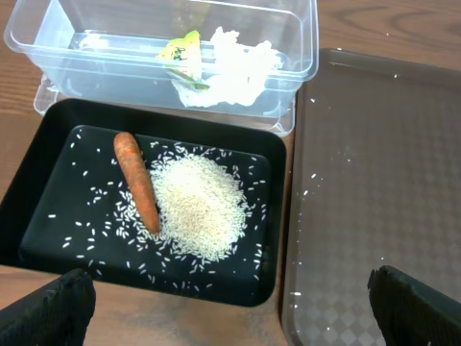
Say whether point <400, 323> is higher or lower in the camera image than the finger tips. lower
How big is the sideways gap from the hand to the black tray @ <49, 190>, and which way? left: 19.9cm
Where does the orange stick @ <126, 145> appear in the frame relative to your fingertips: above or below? above
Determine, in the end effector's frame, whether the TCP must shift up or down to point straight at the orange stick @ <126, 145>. down
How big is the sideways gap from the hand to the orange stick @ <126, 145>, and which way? left: 11.4cm
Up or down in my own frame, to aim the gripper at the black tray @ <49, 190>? down
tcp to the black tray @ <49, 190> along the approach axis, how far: 22.8cm
